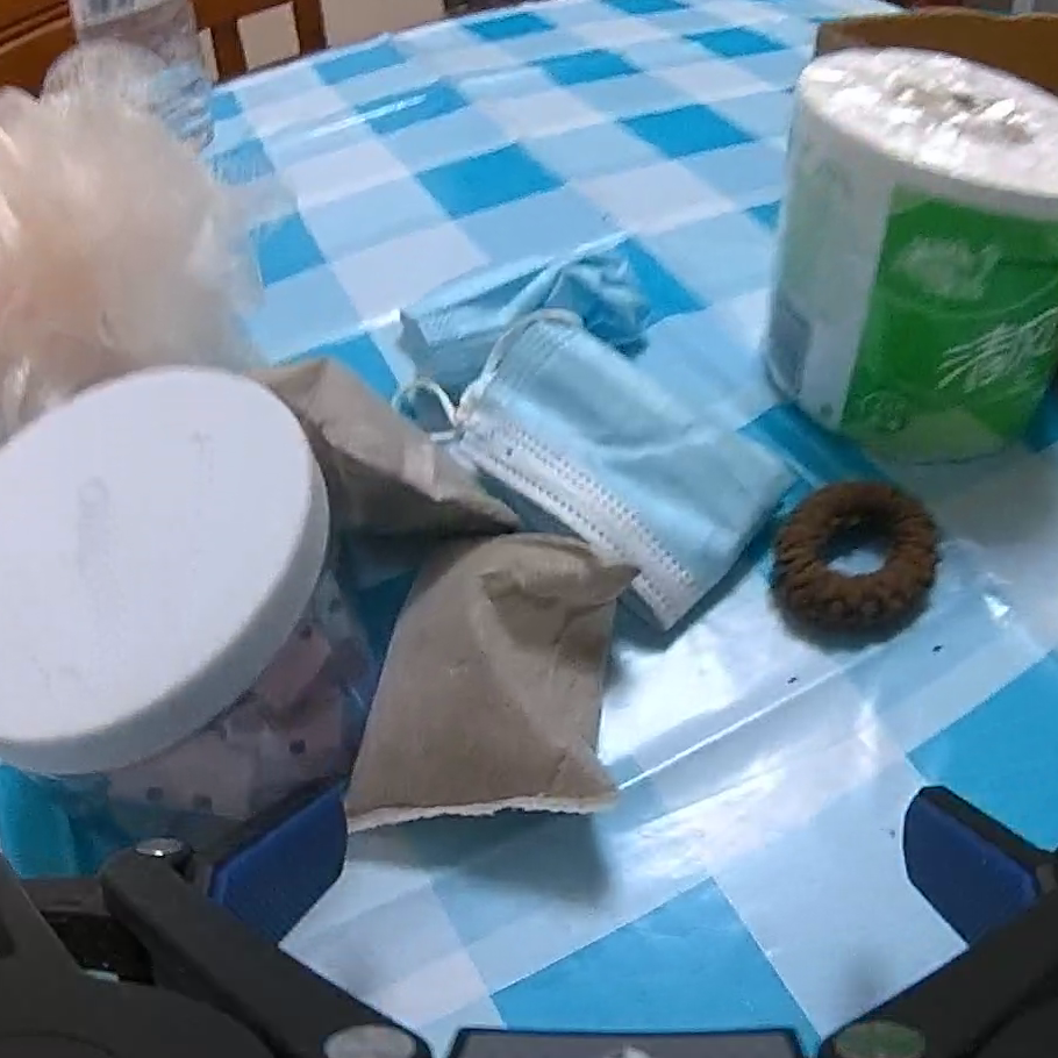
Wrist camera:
> How wide does the hand have to open to take the beige pouch at (490, 697), in centimetres?
approx. 5.0 centimeters
> Depth to the beige pouch at (490, 697), please. Measure in centimetres.
approx. 17.5 centimeters
> From this vantage point, how far off is the toilet roll at (948, 202), in centimetres?
approx. 18.3 centimeters
